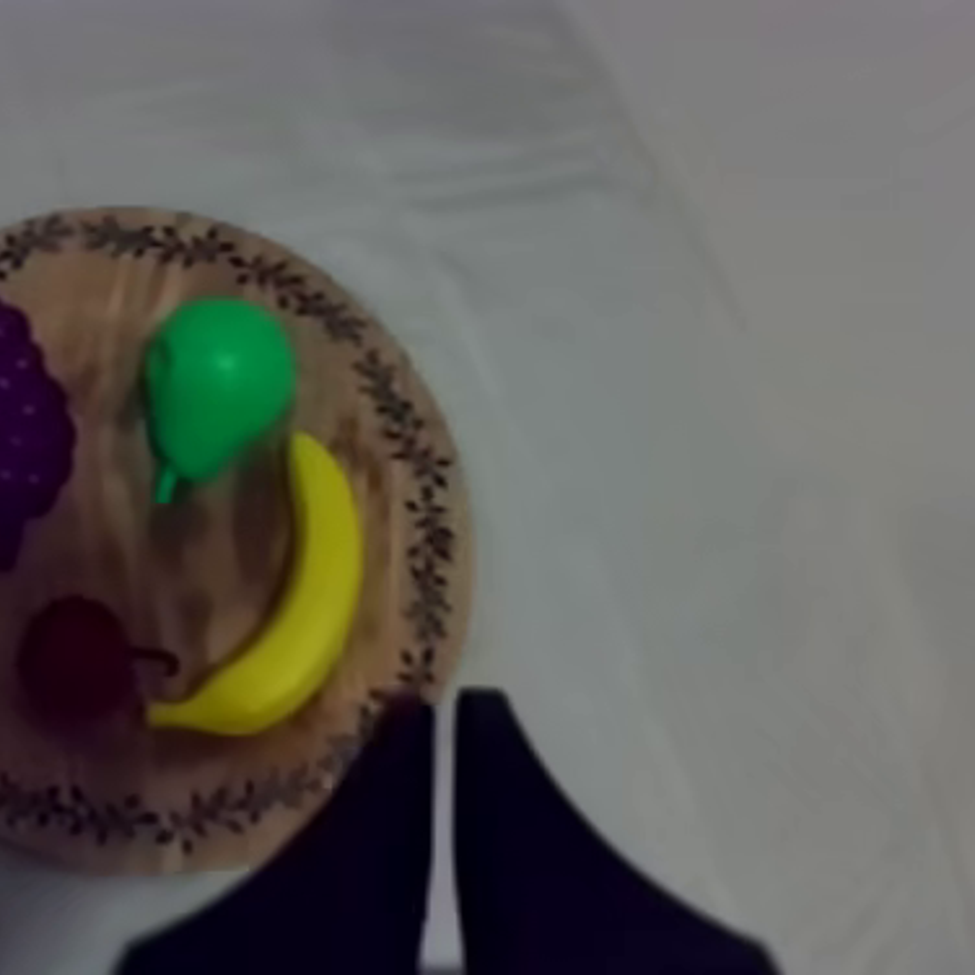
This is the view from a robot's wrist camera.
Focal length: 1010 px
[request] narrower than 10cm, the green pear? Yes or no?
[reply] yes
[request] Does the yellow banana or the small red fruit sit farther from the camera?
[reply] yellow banana
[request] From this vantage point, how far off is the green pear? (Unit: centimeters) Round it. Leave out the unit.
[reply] 41
